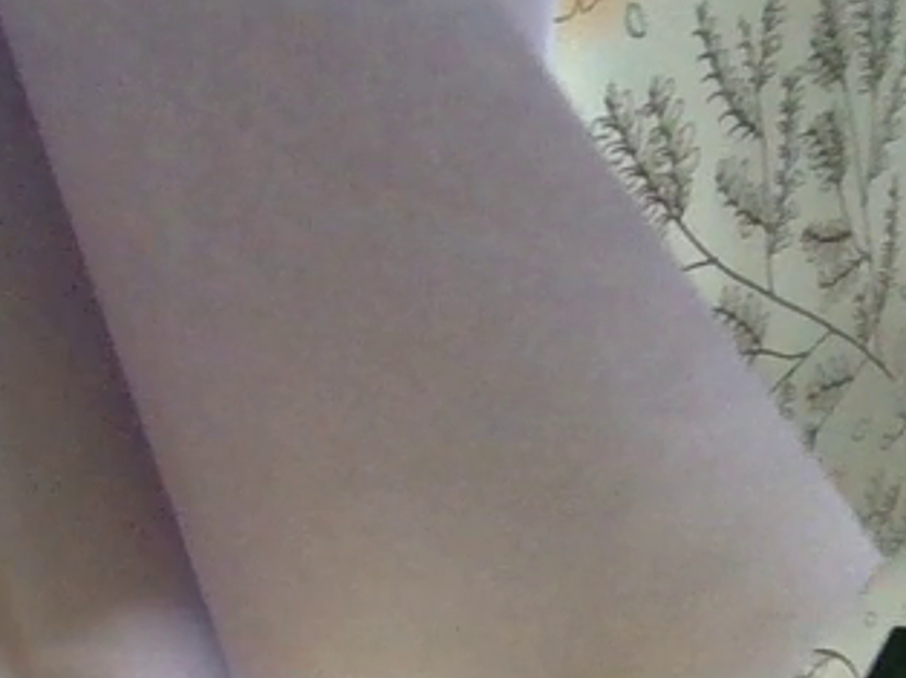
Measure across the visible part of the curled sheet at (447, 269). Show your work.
Real size ≈ 4.0 cm
Opposite edges: (131, 381), (632, 205)
Size in the image = √((632 − 131)² + (381 − 205)²) = 531 px
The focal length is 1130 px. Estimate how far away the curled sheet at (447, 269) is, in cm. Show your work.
Distance = focal length × real size ÷ size in the image = 1130 × 4.0 ÷ 531 = 8.5 cm
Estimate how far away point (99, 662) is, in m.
0.098
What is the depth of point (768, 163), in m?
0.154
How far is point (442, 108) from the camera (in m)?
0.075
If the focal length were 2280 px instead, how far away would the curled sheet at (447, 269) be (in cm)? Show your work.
Distance = focal length × real size ÷ size in the image = 2280 × 4.0 ÷ 531 = 17.2 cm
